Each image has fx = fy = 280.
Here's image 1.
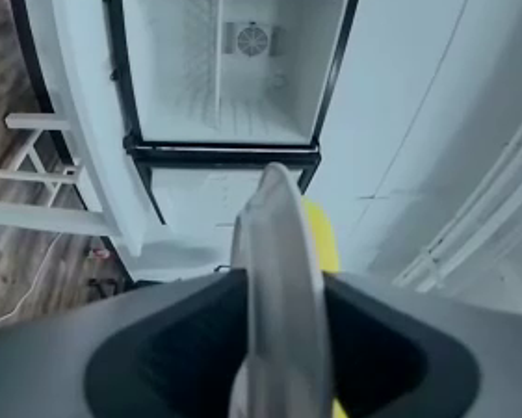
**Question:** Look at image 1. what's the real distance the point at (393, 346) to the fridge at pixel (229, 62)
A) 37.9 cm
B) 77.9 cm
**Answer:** B) 77.9 cm

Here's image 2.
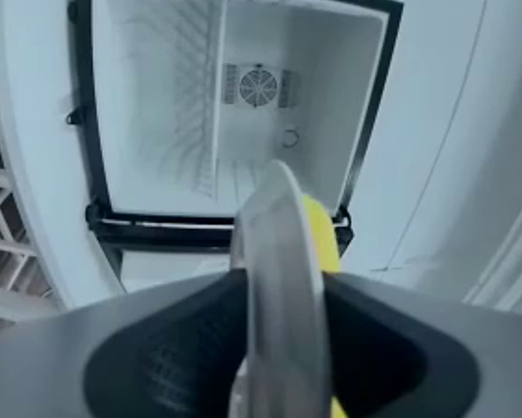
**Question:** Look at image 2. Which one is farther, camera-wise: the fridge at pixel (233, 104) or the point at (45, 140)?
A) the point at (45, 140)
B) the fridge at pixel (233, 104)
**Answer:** B) the fridge at pixel (233, 104)

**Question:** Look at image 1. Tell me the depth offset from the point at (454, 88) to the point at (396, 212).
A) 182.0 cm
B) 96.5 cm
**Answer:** B) 96.5 cm

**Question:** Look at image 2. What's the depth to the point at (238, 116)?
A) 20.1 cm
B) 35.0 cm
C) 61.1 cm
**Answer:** C) 61.1 cm

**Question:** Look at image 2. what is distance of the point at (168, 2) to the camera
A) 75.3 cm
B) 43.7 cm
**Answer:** B) 43.7 cm

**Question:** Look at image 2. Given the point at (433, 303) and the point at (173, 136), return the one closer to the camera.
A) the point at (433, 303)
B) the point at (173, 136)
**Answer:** A) the point at (433, 303)

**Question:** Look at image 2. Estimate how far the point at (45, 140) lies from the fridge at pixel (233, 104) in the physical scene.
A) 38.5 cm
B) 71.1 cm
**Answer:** A) 38.5 cm

